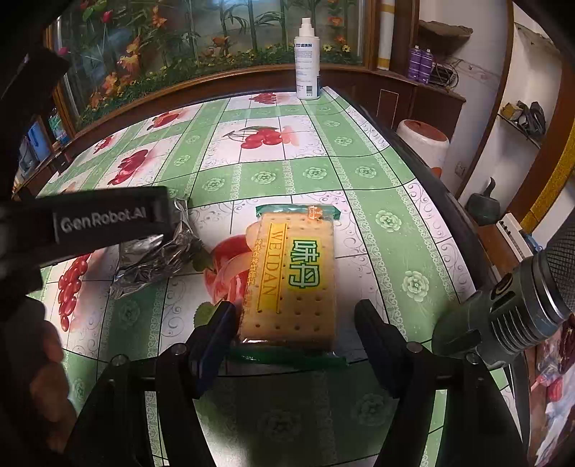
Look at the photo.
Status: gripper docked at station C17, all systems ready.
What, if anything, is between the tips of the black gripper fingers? A clear-ended packet of round, light-brown biscuits with a yellow label is between the fingertips.
Any idea how wide the thing at 291,276 is? Something like 2.0 in.
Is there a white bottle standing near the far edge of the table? Yes, a white bottle stands near the table's far edge.
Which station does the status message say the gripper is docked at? Station C17
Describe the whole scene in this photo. A black gripper reaches over a table covered with a green and white checked cloth printed with red fruit. A packet of biscuits lies between its fingers, with a crumpled silvery wrapper to the left and a white bottle at the back. Wooden furniture and assorted household items surround the table.
